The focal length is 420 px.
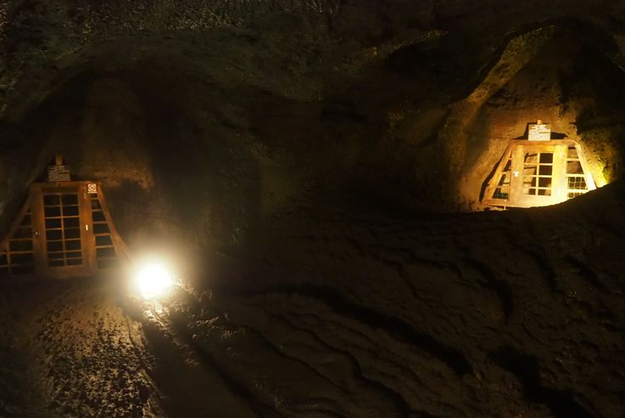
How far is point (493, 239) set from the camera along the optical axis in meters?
3.64

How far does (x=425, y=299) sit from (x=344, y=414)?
1.15 meters

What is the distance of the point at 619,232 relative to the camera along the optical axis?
319 cm

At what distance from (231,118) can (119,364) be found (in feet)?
10.2

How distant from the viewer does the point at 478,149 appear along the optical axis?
23.0ft

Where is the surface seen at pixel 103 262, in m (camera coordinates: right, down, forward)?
(-4.08, 1.03, 8.10)

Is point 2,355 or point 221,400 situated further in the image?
point 2,355

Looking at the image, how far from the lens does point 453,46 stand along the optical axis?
420 centimetres

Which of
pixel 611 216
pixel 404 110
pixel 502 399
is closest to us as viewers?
pixel 502 399

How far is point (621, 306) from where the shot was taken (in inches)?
112

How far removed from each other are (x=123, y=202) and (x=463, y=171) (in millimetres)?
6220

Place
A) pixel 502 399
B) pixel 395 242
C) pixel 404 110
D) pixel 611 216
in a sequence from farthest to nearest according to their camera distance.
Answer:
pixel 404 110 → pixel 395 242 → pixel 611 216 → pixel 502 399

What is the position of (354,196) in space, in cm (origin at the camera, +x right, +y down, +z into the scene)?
(53, -15, 520)

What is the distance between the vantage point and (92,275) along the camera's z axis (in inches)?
306

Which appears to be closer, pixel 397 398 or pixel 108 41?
pixel 397 398

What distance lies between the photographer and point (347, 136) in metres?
5.23

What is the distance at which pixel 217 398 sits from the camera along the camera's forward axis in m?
3.66

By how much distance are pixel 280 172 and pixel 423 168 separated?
2252 millimetres

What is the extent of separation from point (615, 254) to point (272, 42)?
10.8 feet

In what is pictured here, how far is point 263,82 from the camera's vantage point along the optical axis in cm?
457

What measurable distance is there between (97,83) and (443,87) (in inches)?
194

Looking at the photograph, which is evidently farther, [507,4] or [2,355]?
[2,355]

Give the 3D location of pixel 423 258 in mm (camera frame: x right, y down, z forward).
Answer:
(1028, 459, 3848)
